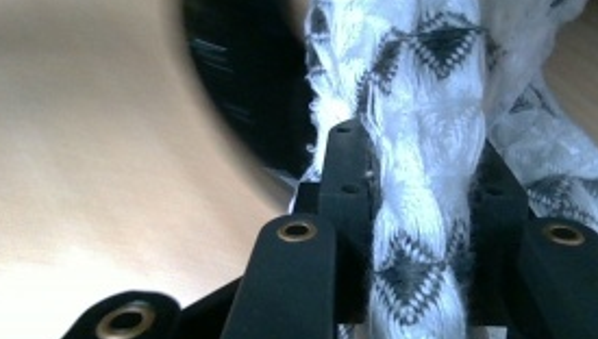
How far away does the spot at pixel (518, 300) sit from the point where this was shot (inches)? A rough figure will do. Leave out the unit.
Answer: 3
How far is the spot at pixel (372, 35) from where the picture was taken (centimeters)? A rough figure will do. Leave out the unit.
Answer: 8
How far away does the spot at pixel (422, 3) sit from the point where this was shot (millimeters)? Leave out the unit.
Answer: 78
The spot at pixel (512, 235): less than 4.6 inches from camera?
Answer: Yep.
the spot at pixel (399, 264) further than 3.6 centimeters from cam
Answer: Yep.
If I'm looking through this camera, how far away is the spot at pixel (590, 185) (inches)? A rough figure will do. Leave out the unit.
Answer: 4
